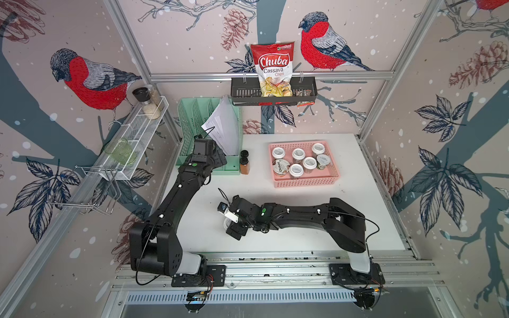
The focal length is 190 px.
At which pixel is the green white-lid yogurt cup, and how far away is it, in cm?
(323, 160), 103.4 cm
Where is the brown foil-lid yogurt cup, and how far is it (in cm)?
(280, 167), 101.7 cm
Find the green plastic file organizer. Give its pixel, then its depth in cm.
(193, 113), 102.7 cm
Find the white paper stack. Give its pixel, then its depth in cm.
(222, 124), 97.2 cm
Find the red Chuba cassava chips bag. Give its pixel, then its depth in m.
(274, 82), 0.870 m
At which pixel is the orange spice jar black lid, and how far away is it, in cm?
(244, 165), 100.0 cm
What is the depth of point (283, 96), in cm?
89.1
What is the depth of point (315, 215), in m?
0.51
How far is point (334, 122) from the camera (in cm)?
122.5
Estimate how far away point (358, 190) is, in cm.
99.0
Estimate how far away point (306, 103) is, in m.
0.90
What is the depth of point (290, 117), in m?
1.20
